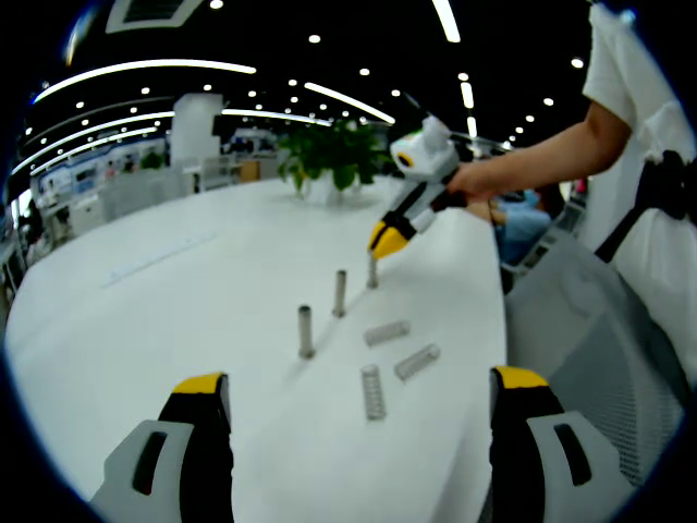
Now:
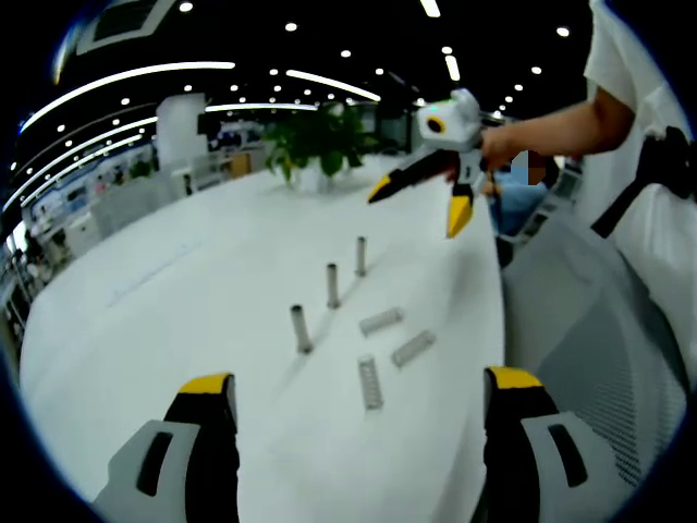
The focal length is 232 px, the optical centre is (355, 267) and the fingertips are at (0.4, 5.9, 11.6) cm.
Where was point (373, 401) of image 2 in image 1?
[375, 411]
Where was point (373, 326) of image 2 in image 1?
[377, 337]
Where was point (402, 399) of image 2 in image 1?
[404, 412]
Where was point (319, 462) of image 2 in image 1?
[315, 470]
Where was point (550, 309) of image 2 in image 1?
[551, 333]
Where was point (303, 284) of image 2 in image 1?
[309, 290]
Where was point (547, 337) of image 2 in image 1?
[548, 360]
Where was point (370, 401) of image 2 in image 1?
[372, 412]
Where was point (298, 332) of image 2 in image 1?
[303, 335]
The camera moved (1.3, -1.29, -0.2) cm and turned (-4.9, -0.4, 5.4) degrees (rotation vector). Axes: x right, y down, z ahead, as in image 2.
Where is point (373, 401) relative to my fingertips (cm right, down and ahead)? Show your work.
Same point in image 1: (375, 411)
Lens distortion: too large to triangulate
Depth ≈ 17.7 cm
Right of the camera ≈ 1.5 cm
Down from the camera ≈ 11.6 cm
From the fingertips = (right, down, depth) - fingertips = (1.5, 11.6, 17.7) - (0.4, 5.9, 11.6) = (1.1, 5.7, 6.1) cm
If I closed now, would that point be between the fingertips? no
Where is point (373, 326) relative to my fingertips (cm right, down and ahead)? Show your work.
Same point in image 1: (377, 337)
Lens distortion: too large to triangulate
Depth ≈ 24.7 cm
Right of the camera = (x - centre x) × depth / focal length = (373 - 355) × 24.7 / 232 = 1.9 cm
Down from the camera = (y - centre y) × depth / focal length = (326 - 267) × 24.7 / 232 = 6.3 cm
From the fingertips = (right, down, depth) - fingertips = (1.9, 6.3, 24.7) - (0.4, 5.9, 11.6) = (1.5, 0.4, 13.1) cm
If I closed now, would that point be between the fingertips? no
